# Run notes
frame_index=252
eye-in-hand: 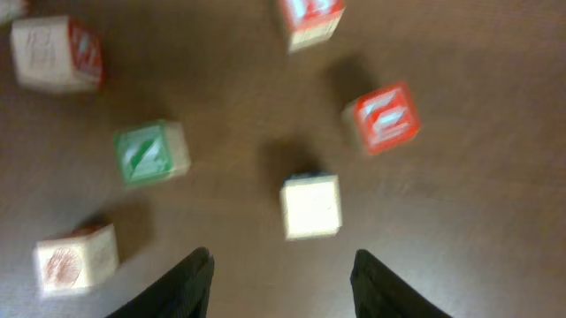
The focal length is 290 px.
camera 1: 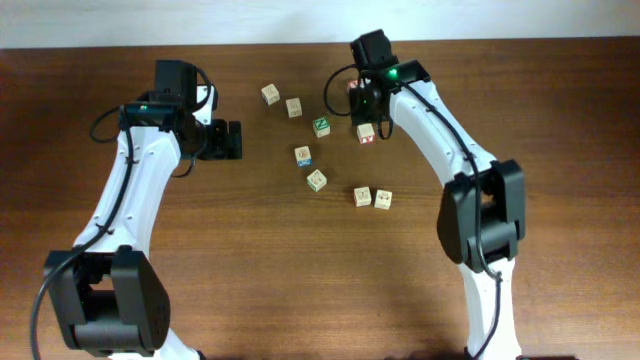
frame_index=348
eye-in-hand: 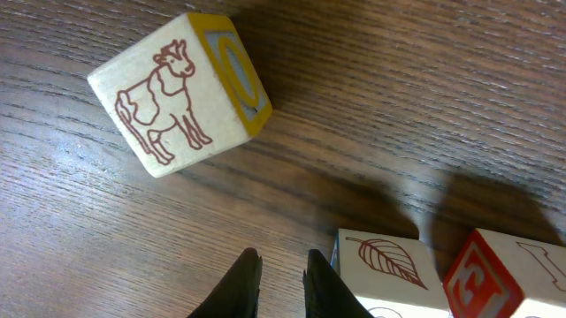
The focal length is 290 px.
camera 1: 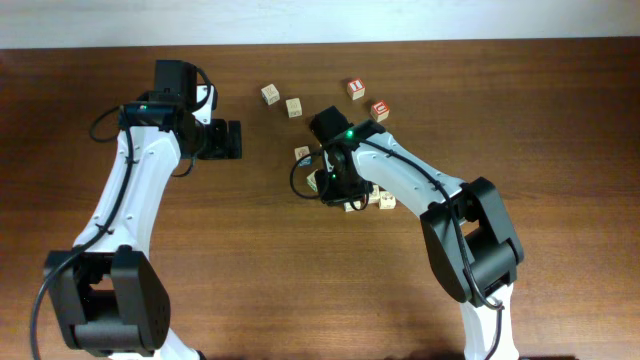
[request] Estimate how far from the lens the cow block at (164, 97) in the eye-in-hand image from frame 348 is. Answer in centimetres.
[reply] 6.4 cm
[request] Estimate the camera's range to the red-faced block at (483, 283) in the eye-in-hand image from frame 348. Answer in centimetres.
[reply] 8.9 cm
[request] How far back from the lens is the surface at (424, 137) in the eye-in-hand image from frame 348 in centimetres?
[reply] 8.9 cm
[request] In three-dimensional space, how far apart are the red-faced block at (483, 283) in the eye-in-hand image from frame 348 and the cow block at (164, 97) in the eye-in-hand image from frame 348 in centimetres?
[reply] 10.7 cm
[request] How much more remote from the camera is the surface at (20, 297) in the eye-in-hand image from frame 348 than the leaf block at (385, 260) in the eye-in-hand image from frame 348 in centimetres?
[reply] 6.5 cm
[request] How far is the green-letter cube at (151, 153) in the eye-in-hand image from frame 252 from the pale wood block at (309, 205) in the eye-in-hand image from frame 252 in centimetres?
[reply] 9.6 cm
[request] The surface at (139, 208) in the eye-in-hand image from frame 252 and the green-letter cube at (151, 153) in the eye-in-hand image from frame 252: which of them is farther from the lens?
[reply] The surface at (139, 208) in the eye-in-hand image from frame 252
